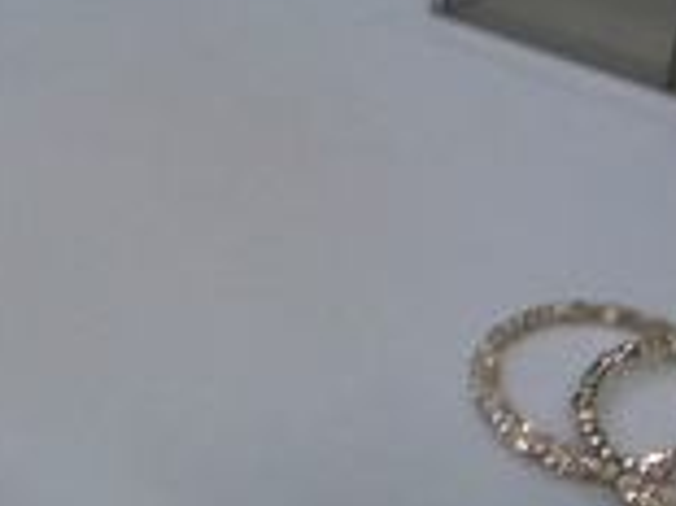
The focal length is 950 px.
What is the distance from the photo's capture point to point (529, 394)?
188 millimetres

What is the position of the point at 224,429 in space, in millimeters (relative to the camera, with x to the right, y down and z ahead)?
(-22, 34, 181)

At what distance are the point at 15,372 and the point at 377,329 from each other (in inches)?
3.01

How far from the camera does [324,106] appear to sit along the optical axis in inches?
10.67

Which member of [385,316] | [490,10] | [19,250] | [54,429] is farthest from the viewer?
[490,10]

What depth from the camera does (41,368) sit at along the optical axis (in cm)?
19.4

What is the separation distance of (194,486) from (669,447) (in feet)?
0.270

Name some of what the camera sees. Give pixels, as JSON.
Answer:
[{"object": "rings", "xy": [577, 386]}]

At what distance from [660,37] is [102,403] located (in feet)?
0.549

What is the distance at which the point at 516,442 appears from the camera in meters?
0.178

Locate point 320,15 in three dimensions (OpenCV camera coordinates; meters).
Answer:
(-0.007, -0.077, 0.316)

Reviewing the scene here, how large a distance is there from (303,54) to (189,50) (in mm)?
38

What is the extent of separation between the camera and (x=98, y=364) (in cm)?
19.5

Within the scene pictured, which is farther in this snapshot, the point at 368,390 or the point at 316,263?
the point at 316,263

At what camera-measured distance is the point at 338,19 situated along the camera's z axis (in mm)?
313

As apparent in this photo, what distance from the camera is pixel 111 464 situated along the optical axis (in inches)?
6.87

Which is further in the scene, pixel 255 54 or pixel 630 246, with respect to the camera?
pixel 255 54

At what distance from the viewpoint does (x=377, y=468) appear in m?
0.174
